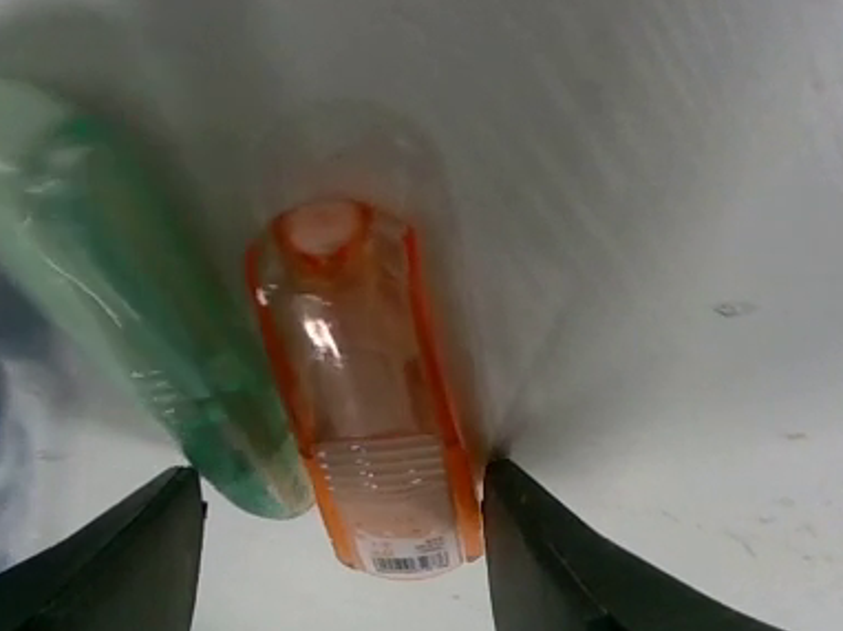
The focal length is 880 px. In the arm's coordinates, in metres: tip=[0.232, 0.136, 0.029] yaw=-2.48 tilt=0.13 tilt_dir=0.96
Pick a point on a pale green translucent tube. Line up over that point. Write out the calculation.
Pale green translucent tube: pixel (43, 179)
Spot straight below the gripper: (342, 481)
Error right in the image ≈ -0.027 m
Error up in the image ≈ 0.071 m
Image right, in the arm's axes = (cos(yaw), sin(yaw)) = (cos(-2.48), sin(-2.48)) = (-0.789, -0.614)
Image up, in the arm's axes = (-sin(yaw), cos(yaw)) = (0.614, -0.789)
Move = error right × image right + error up × image up = -0.027 × (-0.789, -0.614) + 0.071 × (0.614, -0.789) = (0.065, -0.039) m
New position = tip + move = (0.232, 0.136) + (0.065, -0.039) = (0.297, 0.097) m
Distance to move = √(0.065² + (-0.039)²) = 0.076 m
Lined up already (within 0.02 m)? 0.076 ≥ 0.02, so no
